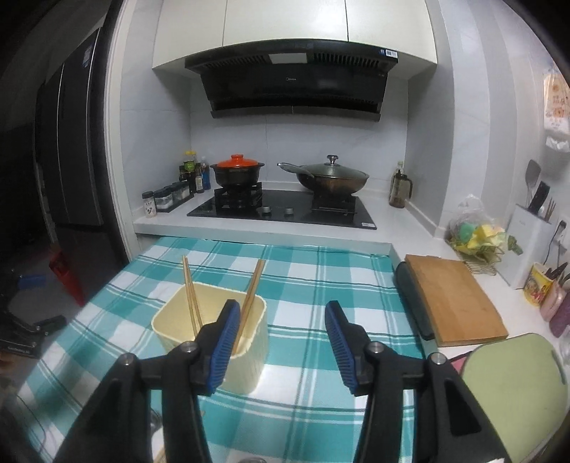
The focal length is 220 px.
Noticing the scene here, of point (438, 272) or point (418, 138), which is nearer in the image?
point (438, 272)

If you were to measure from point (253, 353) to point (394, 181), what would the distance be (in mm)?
1052

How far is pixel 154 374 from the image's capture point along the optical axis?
0.06 meters

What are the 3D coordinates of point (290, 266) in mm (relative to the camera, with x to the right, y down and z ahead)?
(26, 58, 633)

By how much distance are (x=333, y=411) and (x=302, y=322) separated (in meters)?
0.21

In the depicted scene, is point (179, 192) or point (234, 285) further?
point (179, 192)

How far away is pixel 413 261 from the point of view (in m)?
0.51

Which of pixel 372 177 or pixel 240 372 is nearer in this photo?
pixel 240 372

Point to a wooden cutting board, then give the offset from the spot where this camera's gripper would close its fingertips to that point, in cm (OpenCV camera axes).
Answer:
[452, 299], offset (38.3, 8.3, 23.9)

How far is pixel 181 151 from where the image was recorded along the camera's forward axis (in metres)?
1.08

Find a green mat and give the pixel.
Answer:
(517, 385)

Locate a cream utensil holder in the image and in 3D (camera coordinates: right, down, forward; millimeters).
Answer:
(248, 367), at (-46, 169, 271)

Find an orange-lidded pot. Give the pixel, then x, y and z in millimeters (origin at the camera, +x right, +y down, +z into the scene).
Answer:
(237,171), at (-185, -317, 876)

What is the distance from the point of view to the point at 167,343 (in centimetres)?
26.6

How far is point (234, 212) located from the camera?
2.824 feet

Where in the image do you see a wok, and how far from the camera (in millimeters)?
(330,178), 771 millimeters

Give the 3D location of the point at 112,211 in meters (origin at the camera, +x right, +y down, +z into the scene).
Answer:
(-0.701, -0.147, 0.702)

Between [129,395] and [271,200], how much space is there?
97.6 centimetres

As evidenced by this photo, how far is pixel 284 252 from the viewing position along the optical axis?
27.38 inches

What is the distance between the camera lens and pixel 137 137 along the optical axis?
0.72 meters

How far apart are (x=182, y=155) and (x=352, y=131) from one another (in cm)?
95.1

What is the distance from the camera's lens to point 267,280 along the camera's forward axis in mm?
575
